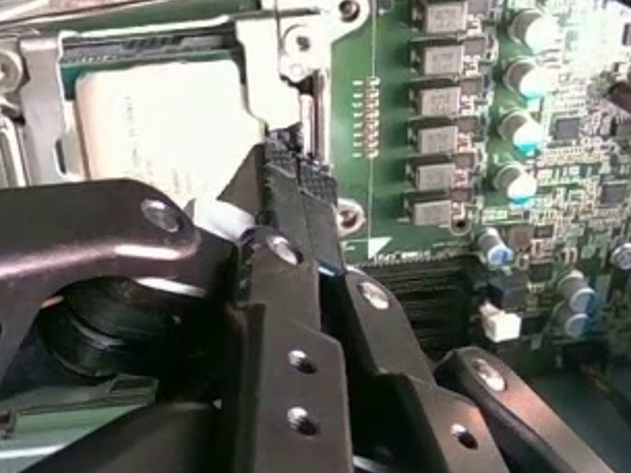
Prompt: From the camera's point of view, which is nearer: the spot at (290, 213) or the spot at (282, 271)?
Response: The spot at (282, 271)

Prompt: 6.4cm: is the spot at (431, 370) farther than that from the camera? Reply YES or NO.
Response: YES

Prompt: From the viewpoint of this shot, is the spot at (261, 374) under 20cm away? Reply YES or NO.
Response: YES

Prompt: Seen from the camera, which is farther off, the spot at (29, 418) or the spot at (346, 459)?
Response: The spot at (29, 418)

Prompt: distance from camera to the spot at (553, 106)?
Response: ~22.0cm

